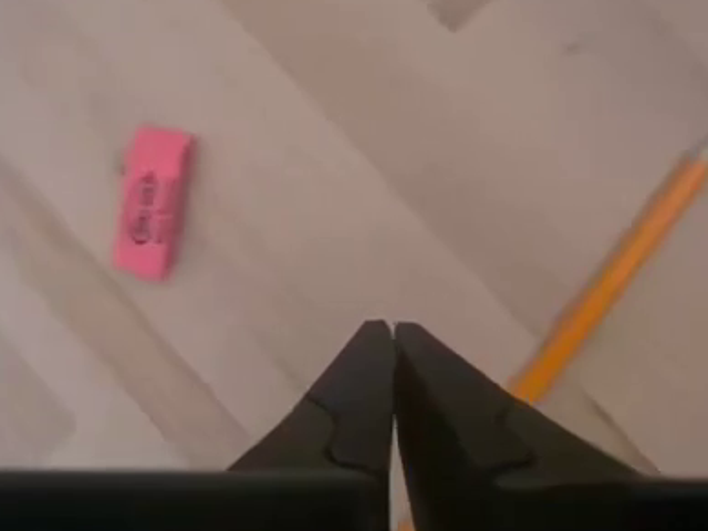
true distance the spot at pixel 303,270 to the spot at pixel 24,269 ... 10.4 cm
depth reading for the spot at pixel 617,528 ... 4.1 cm
the spot at pixel 303,270 depth value ... 19.8 cm
depth to the spot at pixel 581,241 ... 18.6 cm
the spot at pixel 11,187 to the spot at pixel 530,420 depth separation ... 14.2 cm
depth at the spot at pixel 24,269 ... 21.2 cm
distance from camera to the spot at pixel 64,247 ... 20.9 cm
